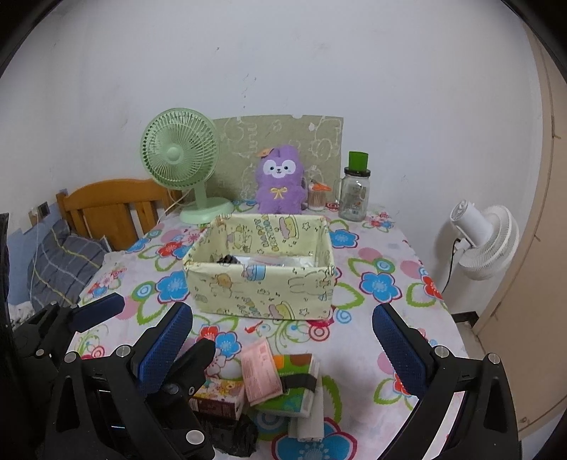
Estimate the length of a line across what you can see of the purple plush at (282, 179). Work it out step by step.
Physical size ~ 13.7 cm
Opposite edges: (256, 179), (303, 179)
Size in the image = 303 - 256 = 47 px
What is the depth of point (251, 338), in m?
0.277
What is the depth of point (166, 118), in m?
0.406
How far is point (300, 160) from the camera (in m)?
0.655
